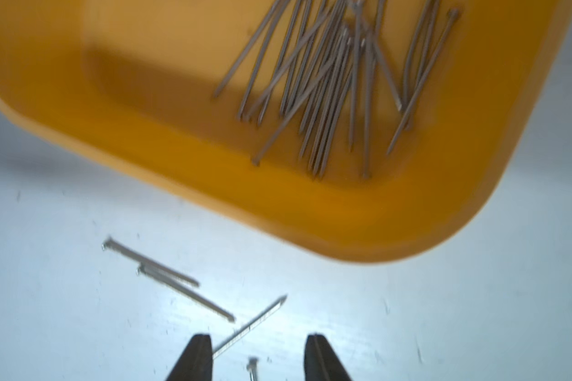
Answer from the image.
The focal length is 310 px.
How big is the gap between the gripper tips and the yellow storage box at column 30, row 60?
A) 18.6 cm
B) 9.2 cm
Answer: A
